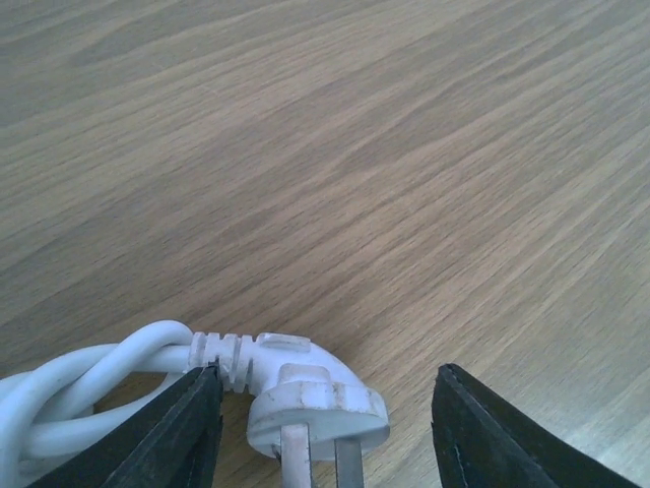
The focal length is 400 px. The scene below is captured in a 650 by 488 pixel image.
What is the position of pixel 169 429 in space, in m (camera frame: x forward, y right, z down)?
(0.067, -0.026, 0.030)

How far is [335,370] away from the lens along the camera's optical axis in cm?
9.6

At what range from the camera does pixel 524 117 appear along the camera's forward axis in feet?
0.488

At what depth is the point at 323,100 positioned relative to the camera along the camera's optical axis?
0.437ft

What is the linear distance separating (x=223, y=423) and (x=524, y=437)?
7.6cm

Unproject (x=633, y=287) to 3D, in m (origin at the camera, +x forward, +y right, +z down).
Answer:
(0.142, 0.112, 0.014)

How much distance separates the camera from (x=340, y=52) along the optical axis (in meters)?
0.139

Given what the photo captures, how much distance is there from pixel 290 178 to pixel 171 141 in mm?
38

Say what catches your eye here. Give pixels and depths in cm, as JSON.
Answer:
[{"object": "white plug", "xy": [315, 402], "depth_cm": 8.1}]

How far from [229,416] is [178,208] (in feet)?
0.197

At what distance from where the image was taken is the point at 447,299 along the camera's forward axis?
0.127 m

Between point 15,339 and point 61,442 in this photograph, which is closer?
point 61,442

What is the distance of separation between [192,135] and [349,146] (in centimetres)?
5.0

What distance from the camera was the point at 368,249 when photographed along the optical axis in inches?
4.92

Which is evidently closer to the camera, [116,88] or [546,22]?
[116,88]

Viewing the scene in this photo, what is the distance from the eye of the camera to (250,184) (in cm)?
12.2

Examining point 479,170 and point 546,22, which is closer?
point 479,170

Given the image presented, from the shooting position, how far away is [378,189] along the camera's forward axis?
0.427 feet
